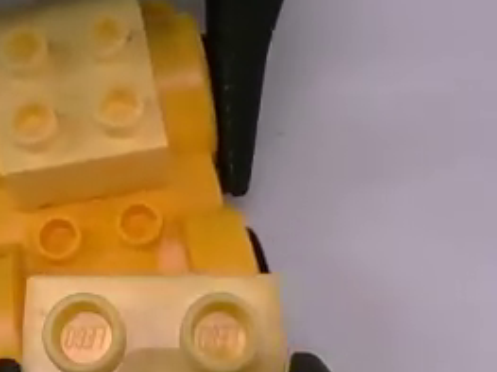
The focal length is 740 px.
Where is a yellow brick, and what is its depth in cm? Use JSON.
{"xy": [78, 119], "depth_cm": 14.0}
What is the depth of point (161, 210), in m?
0.145
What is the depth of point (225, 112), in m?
0.151
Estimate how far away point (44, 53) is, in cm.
14.3
